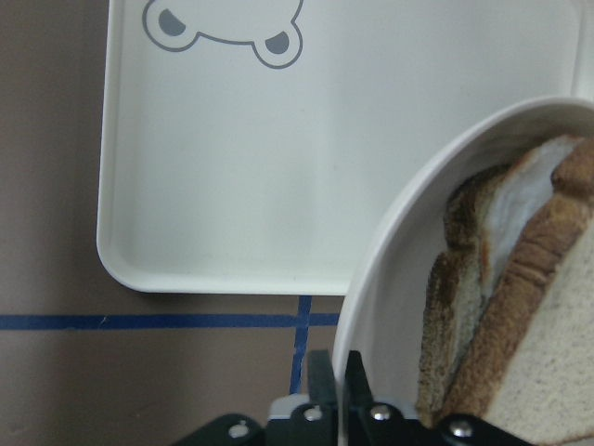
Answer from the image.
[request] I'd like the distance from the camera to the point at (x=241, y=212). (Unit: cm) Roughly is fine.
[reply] About 30 cm.
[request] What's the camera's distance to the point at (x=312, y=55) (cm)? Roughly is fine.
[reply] About 30 cm.
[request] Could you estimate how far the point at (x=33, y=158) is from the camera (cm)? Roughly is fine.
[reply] About 27 cm.
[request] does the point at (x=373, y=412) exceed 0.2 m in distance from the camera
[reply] Nope.
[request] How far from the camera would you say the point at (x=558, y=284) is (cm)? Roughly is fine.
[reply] About 18 cm.
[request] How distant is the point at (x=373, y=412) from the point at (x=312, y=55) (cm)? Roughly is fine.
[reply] About 26 cm.
